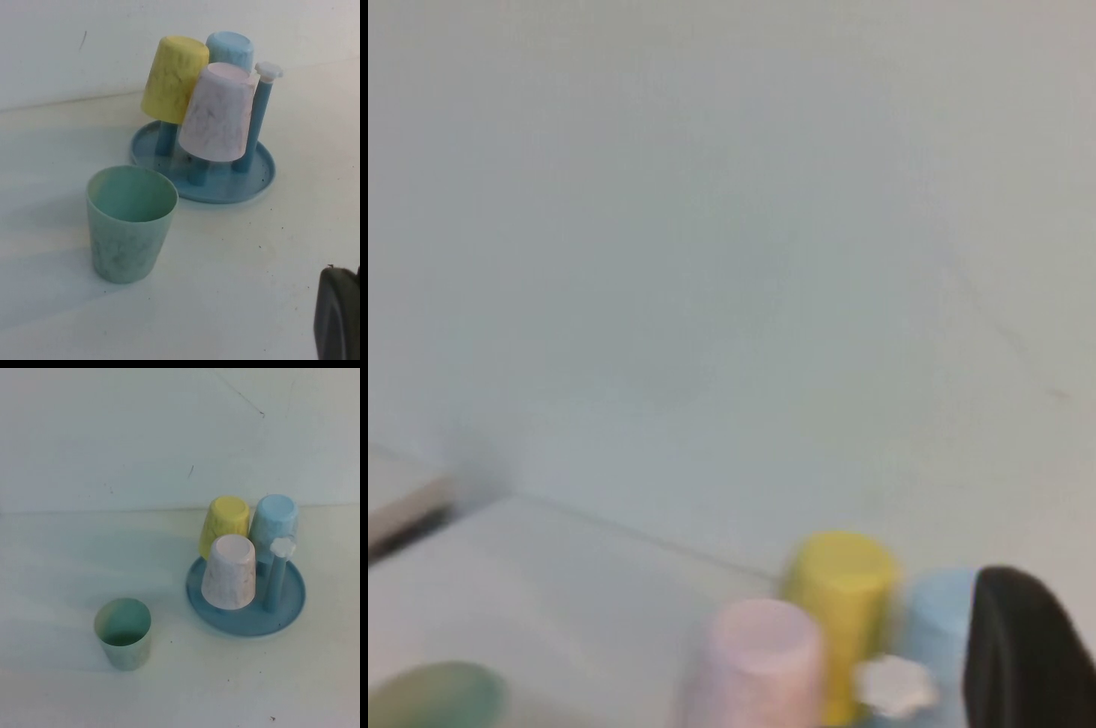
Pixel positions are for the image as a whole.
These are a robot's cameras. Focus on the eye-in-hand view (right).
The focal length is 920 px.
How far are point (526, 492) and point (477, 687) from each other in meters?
0.357

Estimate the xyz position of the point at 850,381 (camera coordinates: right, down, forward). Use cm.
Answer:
(8.0, 1.2, 61.8)

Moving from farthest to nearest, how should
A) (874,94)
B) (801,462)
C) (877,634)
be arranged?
(801,462), (874,94), (877,634)

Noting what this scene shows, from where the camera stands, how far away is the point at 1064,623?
3.82 inches

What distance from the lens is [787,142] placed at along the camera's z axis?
59.4 centimetres

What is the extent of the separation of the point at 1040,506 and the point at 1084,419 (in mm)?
65

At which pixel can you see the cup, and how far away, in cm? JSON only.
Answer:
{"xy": [429, 700], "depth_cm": 48.7}

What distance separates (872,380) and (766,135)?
0.174 m

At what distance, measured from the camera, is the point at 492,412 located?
2.711 ft

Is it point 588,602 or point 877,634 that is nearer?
point 877,634

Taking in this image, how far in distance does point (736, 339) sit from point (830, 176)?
13.8 centimetres

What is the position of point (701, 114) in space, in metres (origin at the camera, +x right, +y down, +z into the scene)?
(-0.021, -0.168, 0.624)

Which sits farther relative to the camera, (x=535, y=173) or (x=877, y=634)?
(x=535, y=173)

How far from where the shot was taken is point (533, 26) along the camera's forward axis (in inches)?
26.89

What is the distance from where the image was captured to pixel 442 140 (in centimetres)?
76.2

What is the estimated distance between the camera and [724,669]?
0.416m

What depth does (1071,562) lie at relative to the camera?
0.573m

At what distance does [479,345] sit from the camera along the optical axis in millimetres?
810
